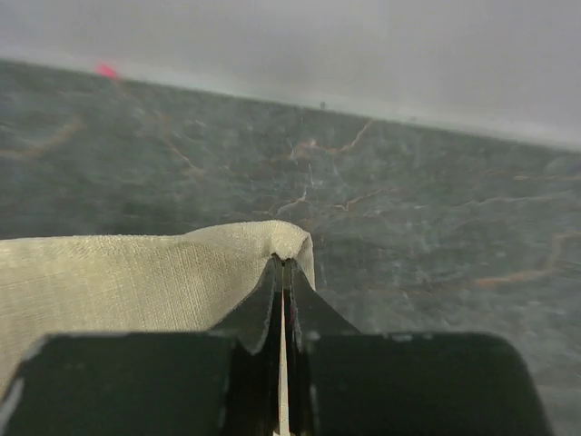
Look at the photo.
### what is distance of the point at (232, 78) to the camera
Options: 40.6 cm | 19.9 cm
40.6 cm

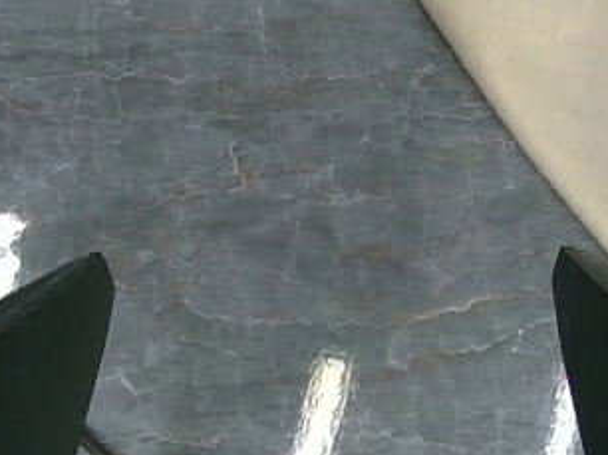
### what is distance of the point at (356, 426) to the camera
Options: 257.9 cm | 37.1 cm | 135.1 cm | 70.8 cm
37.1 cm

